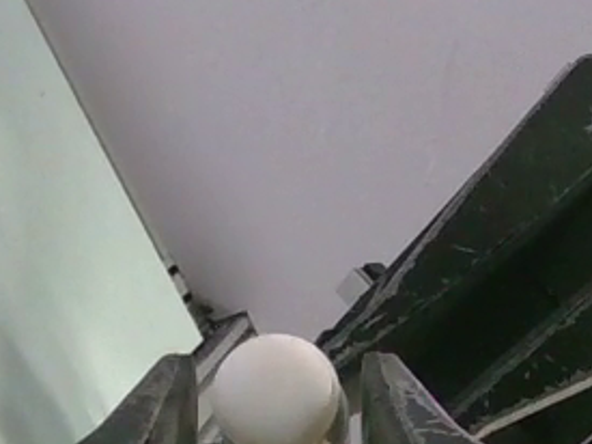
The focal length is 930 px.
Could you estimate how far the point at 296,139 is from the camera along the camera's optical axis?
0.86 metres

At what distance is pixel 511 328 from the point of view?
206 millimetres

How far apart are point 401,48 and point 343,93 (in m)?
0.07

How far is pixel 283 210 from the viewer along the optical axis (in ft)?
2.91

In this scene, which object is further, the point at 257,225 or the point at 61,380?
the point at 257,225

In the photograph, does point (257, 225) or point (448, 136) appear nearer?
point (448, 136)

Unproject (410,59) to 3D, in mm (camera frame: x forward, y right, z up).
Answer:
(805, 98, 139)

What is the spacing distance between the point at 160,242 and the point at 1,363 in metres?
0.32

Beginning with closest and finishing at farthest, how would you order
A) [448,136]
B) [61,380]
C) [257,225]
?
[61,380], [448,136], [257,225]

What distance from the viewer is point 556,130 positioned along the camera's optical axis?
0.693 ft

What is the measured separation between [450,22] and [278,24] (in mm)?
153

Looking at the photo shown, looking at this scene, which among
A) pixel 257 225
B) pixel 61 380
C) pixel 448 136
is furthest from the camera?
pixel 257 225

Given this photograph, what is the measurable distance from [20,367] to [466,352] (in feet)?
1.65

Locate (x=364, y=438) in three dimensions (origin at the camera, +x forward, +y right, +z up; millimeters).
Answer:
(132, 10, -31)

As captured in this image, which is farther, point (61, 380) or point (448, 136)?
point (448, 136)

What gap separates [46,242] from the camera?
2.347ft

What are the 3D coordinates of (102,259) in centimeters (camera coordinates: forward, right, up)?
(76.8, -16.1, -3.2)

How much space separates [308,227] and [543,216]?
0.68 metres

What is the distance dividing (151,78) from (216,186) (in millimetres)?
119

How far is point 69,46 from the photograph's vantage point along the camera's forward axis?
0.90m

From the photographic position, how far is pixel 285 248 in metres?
0.90

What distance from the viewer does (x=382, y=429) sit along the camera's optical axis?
11.4 centimetres

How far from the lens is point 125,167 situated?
925mm
